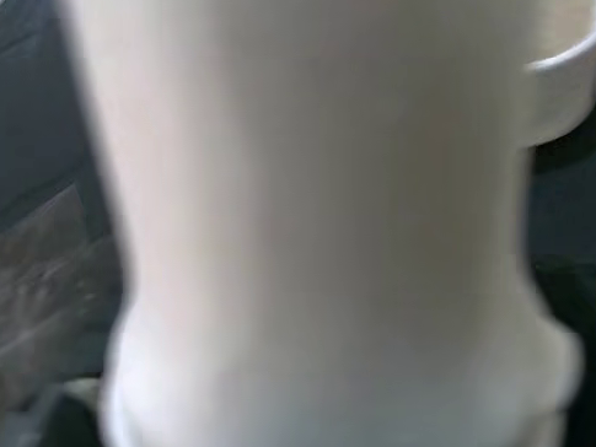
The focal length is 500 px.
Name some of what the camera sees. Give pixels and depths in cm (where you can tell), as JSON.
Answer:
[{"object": "leg", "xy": [321, 171], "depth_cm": 8.3}, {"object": "socket", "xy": [573, 60]}]

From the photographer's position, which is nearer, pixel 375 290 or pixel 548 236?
pixel 375 290

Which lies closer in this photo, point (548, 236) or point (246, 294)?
point (246, 294)

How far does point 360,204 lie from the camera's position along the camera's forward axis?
7.7 centimetres

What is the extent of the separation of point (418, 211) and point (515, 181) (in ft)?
0.091

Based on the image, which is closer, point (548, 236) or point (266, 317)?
point (266, 317)

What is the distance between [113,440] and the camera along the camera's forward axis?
0.246 feet

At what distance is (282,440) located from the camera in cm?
9.0

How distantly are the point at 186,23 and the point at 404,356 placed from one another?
0.070 meters

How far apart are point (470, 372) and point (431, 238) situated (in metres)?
0.027

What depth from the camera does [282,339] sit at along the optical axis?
0.321ft

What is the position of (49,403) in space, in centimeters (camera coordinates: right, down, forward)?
(-3.4, 2.5, 7.3)

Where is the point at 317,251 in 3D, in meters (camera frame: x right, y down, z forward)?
(0.003, 0.005, 0.083)

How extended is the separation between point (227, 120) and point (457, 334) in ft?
0.197

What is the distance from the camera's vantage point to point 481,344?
85 mm

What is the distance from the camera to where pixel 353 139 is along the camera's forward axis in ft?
0.281

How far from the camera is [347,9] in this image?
80 millimetres

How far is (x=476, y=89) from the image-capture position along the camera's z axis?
65 mm
